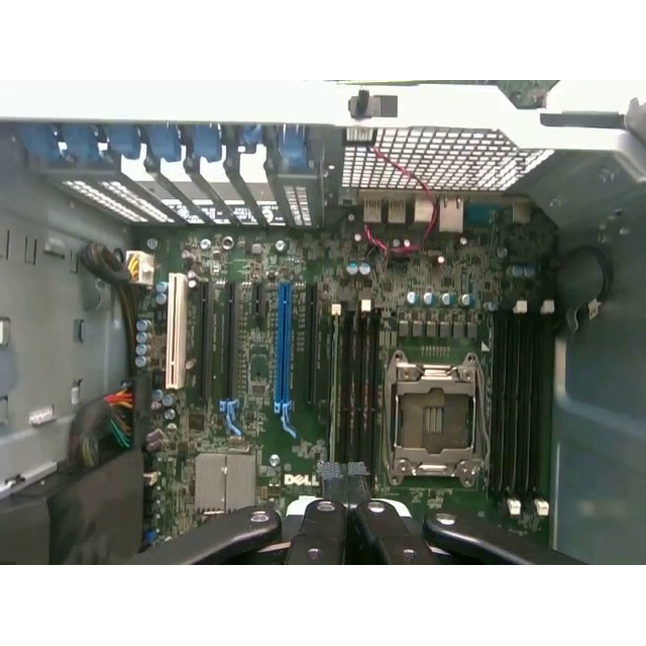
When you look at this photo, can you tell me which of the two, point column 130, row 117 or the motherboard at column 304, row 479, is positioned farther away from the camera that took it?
motherboard at column 304, row 479
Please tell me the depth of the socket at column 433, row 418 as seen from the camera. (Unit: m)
0.304
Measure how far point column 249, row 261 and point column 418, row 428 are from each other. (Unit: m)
0.183
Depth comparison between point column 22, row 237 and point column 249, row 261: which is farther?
point column 249, row 261
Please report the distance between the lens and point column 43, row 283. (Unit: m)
0.219
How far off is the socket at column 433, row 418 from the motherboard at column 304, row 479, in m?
0.110
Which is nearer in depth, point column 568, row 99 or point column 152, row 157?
point column 152, row 157
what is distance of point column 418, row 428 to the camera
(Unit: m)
0.304
